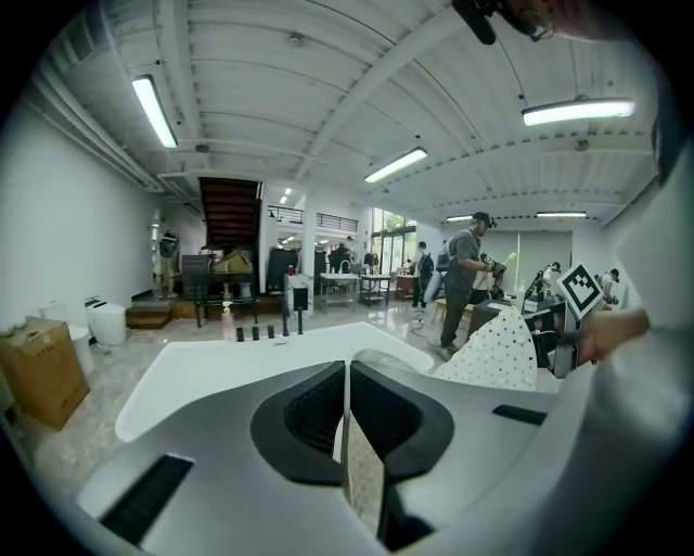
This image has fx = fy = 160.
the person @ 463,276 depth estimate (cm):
157.9
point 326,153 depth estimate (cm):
253.3
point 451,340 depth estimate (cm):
179.3
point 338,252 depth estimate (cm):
421.2
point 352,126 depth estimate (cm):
182.8
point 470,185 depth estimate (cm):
281.4
